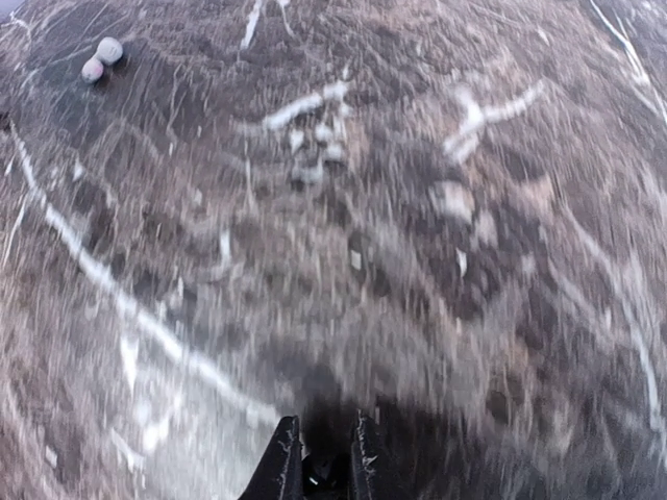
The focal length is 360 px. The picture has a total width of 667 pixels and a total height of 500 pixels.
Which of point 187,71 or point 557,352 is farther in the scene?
point 187,71

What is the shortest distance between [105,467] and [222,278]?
90 mm

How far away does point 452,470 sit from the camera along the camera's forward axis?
94 millimetres

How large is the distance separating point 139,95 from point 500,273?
0.591 ft

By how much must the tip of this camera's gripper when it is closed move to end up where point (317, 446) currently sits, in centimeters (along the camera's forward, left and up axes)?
(-1.8, 0.2, 0.6)

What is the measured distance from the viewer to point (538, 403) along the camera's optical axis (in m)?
0.096

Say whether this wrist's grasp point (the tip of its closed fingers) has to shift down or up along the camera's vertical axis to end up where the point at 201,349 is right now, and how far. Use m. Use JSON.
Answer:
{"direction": "up", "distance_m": 0.019}

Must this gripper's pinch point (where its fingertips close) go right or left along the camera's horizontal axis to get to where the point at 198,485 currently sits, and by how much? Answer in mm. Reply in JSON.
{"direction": "left", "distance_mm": 43}

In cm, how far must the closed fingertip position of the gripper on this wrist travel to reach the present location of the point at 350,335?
3.1

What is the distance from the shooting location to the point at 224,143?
136 mm

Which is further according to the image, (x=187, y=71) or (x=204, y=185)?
(x=187, y=71)

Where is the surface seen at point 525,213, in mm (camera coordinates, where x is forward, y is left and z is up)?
(116, -74, 14)

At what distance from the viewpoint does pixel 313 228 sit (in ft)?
0.399

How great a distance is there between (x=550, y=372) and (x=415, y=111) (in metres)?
0.109

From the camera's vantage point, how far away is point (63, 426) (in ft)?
0.354

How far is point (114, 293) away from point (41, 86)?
0.176 meters

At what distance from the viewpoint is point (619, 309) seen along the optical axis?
3.97 inches

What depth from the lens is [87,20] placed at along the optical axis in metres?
0.190

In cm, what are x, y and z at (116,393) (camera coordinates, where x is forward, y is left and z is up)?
(11.1, 7.7, -5.3)

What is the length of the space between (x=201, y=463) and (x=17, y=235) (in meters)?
0.146

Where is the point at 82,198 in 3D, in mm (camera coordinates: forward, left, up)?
(137, 110, 24)

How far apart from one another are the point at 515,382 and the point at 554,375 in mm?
16

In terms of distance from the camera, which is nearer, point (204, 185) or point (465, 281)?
point (465, 281)

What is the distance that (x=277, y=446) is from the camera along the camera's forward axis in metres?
0.075

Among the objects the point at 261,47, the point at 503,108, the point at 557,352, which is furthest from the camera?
the point at 261,47

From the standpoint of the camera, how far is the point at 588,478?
8.5cm

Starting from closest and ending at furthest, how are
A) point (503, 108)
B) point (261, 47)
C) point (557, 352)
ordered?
1. point (557, 352)
2. point (503, 108)
3. point (261, 47)
